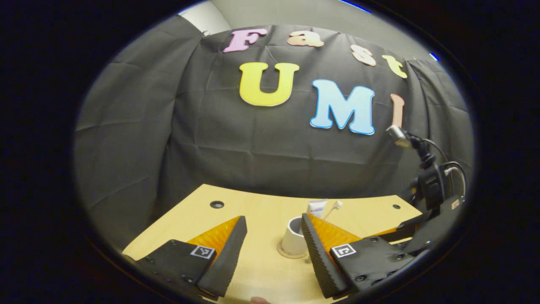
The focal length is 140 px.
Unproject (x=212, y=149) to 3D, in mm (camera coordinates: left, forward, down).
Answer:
(354, 756, -48)

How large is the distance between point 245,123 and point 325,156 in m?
0.50

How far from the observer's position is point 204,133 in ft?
2.42

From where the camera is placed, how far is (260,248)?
1.005 feet

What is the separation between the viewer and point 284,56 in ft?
2.10

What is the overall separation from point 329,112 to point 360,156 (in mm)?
364

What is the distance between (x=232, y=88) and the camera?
27.05 inches

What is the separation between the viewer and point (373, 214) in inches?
17.35

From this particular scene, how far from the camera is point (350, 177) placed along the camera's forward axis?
29.28 inches

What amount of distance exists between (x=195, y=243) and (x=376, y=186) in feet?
3.53

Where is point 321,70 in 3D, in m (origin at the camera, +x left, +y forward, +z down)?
(-0.310, 0.643, -0.611)

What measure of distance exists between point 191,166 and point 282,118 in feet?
2.19

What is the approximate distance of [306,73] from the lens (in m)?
0.67

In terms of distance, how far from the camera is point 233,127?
732 millimetres

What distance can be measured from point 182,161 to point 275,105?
28.37 inches

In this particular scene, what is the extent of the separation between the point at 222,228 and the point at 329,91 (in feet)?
2.78

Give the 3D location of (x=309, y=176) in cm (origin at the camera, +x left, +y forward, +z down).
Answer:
(-22.1, 76.2, 13.6)

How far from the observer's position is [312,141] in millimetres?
719
